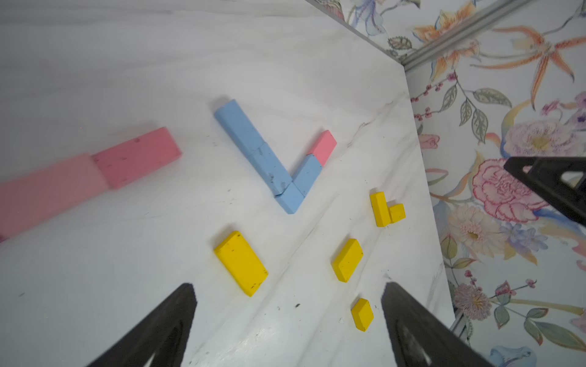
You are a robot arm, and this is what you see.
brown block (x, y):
No brown block visible.
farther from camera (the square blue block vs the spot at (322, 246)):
The spot at (322, 246).
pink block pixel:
(323, 148)
